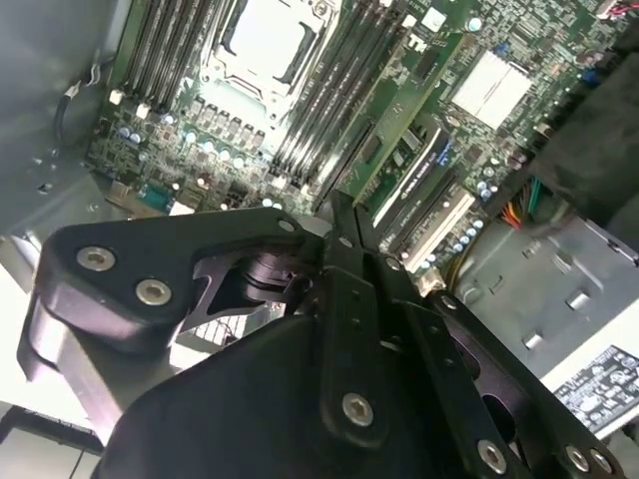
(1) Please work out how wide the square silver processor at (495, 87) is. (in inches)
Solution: 1.6
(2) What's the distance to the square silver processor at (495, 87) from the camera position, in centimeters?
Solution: 28.6
